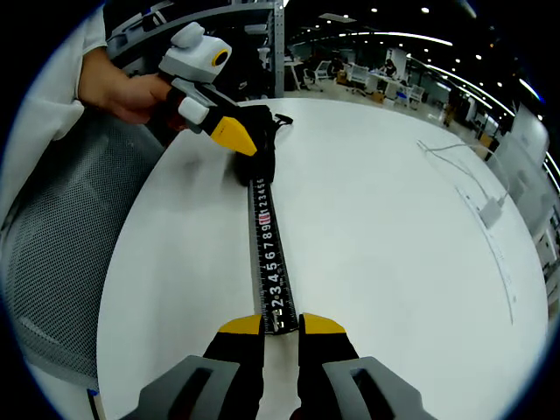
Does the camera see the case at pixel (260,139) at a greater distance than the numbered blade at pixel (267,262)? -> yes
Estimate the distance from the camera to pixel (353,79). Give it in inches. Use a full sentence. -> The camera is separated from pixel (353,79) by 118.3 inches.
Order pixel (421,229) and pixel (292,312) by distance to the camera: which is closest? Use a full sentence. -> Measured from the camera, the closer of pixel (421,229) and pixel (292,312) is pixel (292,312).
What's the depth of pixel (265,211) in this frame, in inches? Use a full sentence. -> Pixel (265,211) sits 7.1 inches from the camera.
Is pixel (411,214) more distant from the camera than 20 inches? -> no
Looking at this photo, what's the depth of pixel (295,82), in inches? Use a full sentence. -> From the viewpoint of this photo, pixel (295,82) is 117.8 inches away.
